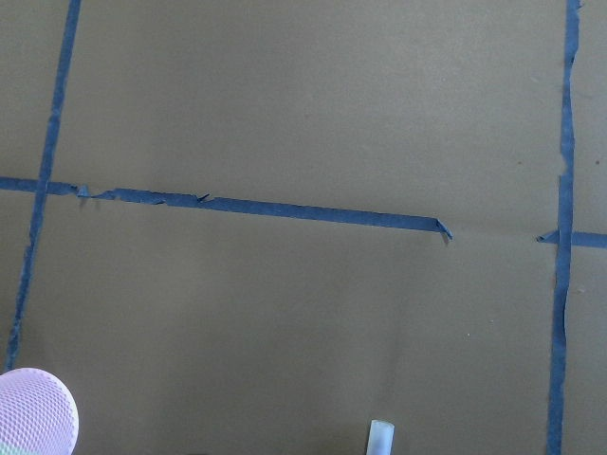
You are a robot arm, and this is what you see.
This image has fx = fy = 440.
depth to the spot at column 492, row 144 - 32.8 centimetres
the spot at column 143, row 432 depth - 32.0 centimetres
lens-to-spot at column 292, row 128 distance - 34.1 centimetres
line length the spot at column 143, row 432 to the spot at column 292, row 128 - 25.2 centimetres
the spot at column 174, row 49 depth - 35.6 centimetres
the spot at column 420, row 165 distance from lens - 33.0 centimetres
real distance the spot at column 122, row 175 to the spot at column 174, row 49 - 11.1 centimetres
